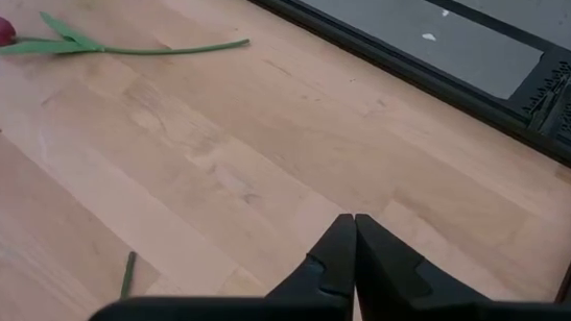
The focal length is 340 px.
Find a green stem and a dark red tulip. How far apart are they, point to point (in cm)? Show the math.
Green stem: at (112, 50), depth ≈ 40.2 cm
Dark red tulip: at (1, 29), depth ≈ 39.3 cm
Difference in the image plane ≈ 12.5 cm
Depth difference = 40.2 - 39.3 = 0.9 cm
Distance = √(difference in the image plane² + depth difference²) = √(12.5² + 0.9²) = 12.5 cm
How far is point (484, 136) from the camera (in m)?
0.34
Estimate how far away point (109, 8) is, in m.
0.43
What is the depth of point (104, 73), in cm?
39.0
